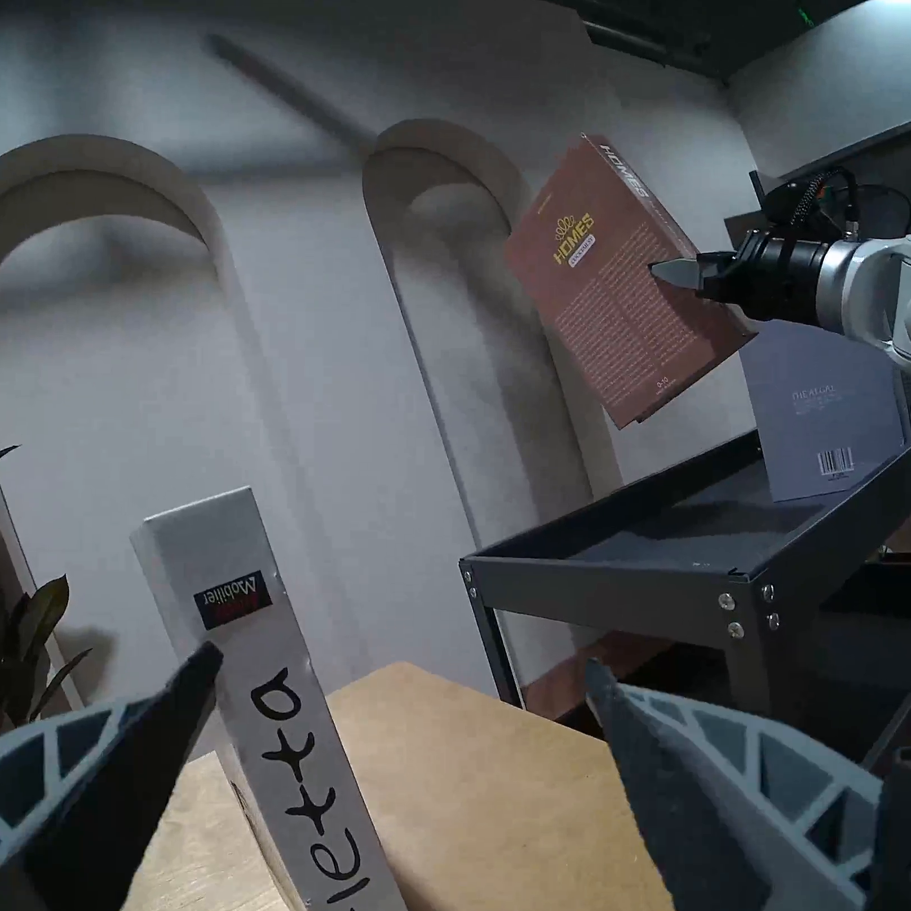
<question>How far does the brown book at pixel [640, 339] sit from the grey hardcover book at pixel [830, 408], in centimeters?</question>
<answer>26.3 cm</answer>
